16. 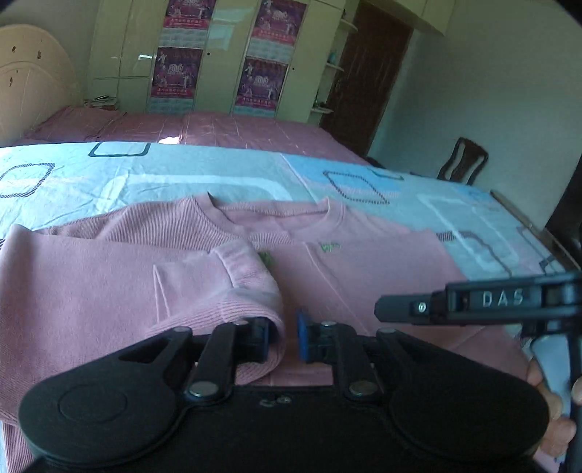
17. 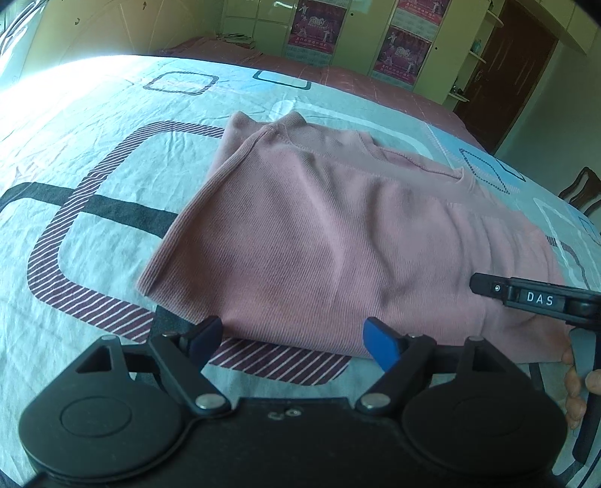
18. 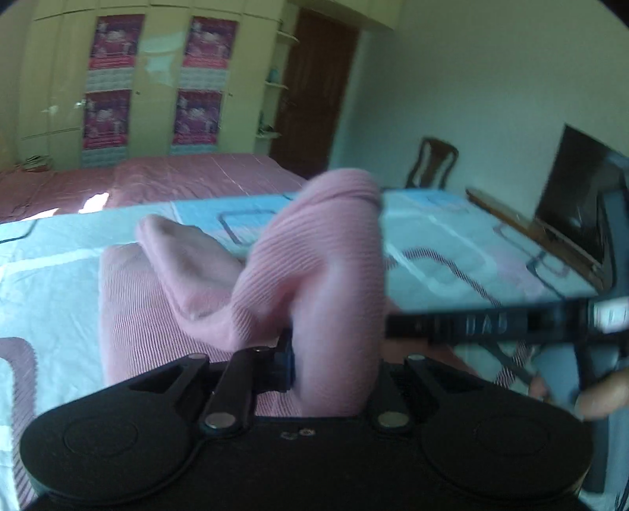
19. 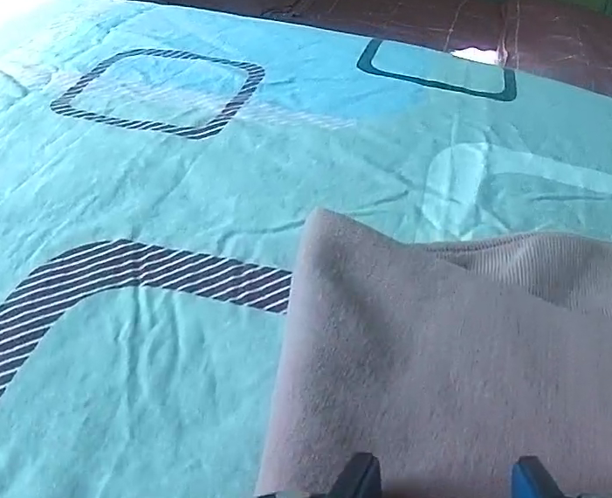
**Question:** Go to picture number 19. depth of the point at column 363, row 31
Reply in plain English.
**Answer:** The camera is separated from the point at column 363, row 31 by 1.36 m.

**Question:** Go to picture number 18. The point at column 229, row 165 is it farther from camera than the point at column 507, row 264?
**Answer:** Yes.

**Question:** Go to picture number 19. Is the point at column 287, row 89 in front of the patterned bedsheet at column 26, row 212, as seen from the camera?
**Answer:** No.

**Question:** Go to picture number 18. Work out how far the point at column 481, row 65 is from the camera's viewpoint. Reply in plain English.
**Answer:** The distance between the camera and the point at column 481, row 65 comes out to 1.67 m.

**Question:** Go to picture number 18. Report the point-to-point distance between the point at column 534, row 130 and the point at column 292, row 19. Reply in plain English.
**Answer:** The distance separating the point at column 534, row 130 and the point at column 292, row 19 is roughly 2.45 m.

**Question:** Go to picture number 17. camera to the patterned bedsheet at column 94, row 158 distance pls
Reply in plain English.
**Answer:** In camera coordinates, the patterned bedsheet at column 94, row 158 has a depth of 0.22 m.

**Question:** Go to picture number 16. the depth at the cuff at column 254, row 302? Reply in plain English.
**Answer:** The cuff at column 254, row 302 has a depth from the camera of 0.14 m.

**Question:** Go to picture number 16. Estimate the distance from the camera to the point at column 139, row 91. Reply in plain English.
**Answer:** The scene depth at the point at column 139, row 91 is 1.76 m.

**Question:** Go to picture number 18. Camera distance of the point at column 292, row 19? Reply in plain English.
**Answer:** The camera sees the point at column 292, row 19 at a depth of 2.16 m.

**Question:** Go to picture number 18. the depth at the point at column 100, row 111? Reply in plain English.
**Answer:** The z-distance from the camera to the point at column 100, row 111 is 1.53 m.

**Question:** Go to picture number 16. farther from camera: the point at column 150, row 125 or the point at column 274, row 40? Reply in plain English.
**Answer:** Comparing the point at column 274, row 40 and the point at column 150, row 125, the more distant object is the point at column 274, row 40.

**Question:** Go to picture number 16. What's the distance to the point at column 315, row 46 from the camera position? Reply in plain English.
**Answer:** Measured from the camera, the point at column 315, row 46 is 1.94 m away.

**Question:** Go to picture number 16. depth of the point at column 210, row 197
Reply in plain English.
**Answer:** From the lens, the point at column 210, row 197 is about 0.31 m away.

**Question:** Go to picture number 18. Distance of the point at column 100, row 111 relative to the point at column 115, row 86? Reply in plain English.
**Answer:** The straight-line distance between the point at column 115, row 86 and the point at column 100, row 111 is 0.21 m.

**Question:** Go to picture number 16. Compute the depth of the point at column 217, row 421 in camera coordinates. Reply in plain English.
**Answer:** The image puts the point at column 217, row 421 at a depth of 0.05 m.

